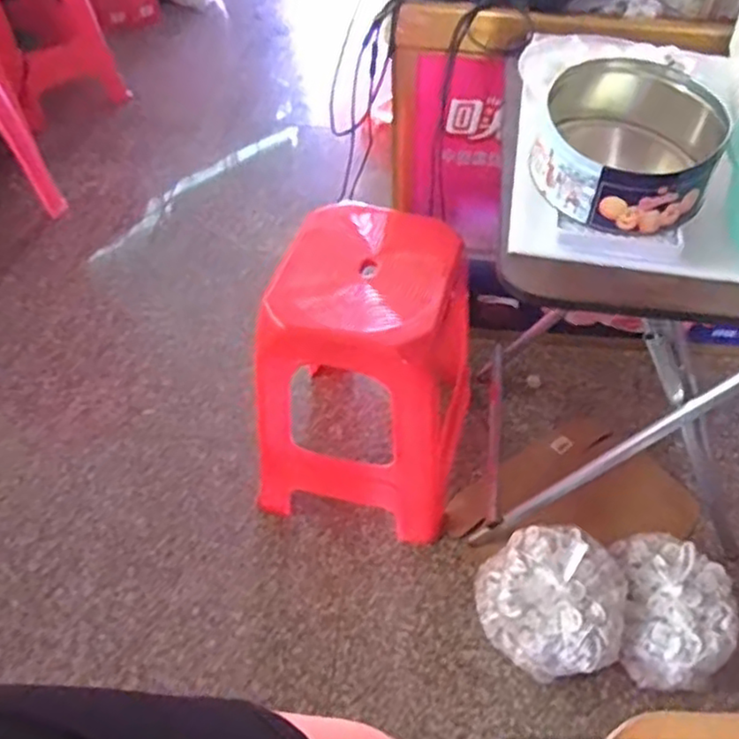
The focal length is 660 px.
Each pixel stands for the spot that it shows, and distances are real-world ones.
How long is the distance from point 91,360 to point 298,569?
681 mm

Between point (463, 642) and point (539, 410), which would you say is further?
point (539, 410)

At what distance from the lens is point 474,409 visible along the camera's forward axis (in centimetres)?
142.4

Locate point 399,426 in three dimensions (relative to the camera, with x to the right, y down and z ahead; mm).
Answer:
(51, 90, 1031)

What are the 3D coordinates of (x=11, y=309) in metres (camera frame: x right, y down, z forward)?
(-0.789, -0.127, 1.625)

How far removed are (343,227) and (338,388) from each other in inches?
18.38

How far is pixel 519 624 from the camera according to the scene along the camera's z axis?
972mm

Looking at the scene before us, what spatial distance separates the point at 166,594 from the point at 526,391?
817mm

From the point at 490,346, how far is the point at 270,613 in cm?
71.3

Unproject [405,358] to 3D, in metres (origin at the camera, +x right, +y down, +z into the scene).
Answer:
(0.057, -0.013, 0.968)

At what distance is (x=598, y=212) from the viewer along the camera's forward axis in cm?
63.4

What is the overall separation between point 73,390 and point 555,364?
1.04m

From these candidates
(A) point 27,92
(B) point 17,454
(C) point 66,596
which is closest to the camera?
(C) point 66,596

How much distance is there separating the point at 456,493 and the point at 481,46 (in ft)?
2.52

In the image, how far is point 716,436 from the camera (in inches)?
53.01

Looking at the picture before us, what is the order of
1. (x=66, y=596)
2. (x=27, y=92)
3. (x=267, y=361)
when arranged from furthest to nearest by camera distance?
(x=27, y=92), (x=66, y=596), (x=267, y=361)

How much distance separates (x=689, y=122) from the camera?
651 mm

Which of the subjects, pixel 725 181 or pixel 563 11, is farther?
pixel 563 11

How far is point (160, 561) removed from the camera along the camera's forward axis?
1209 millimetres

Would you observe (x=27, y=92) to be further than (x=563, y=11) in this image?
Yes

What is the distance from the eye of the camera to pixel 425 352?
98.0cm

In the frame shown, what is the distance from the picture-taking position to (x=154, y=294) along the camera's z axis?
1.68 meters

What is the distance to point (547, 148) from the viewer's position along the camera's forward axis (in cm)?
65.0
